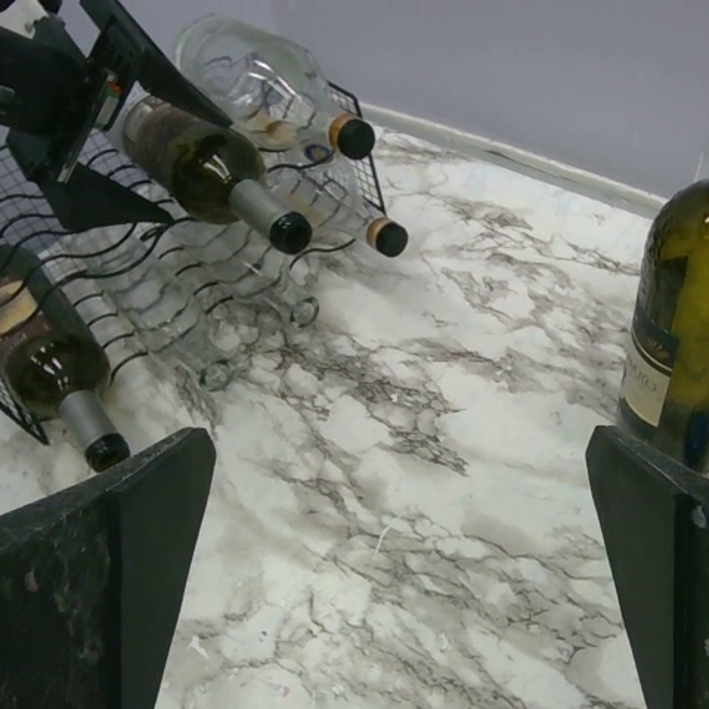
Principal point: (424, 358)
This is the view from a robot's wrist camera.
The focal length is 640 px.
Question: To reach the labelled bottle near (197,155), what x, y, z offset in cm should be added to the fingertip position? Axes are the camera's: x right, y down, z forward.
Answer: (-16.2, -16.8, 32.1)

